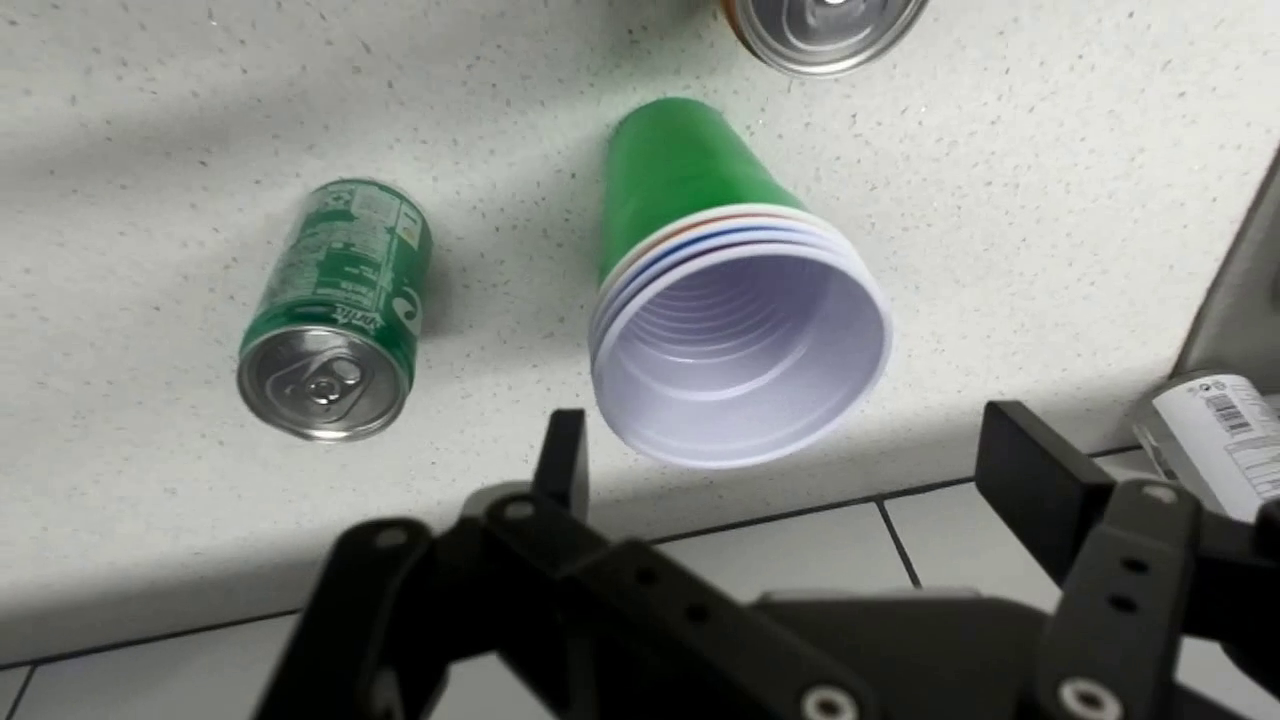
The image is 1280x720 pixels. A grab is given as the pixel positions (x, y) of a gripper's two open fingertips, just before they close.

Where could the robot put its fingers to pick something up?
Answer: [[221, 303], [443, 363]]

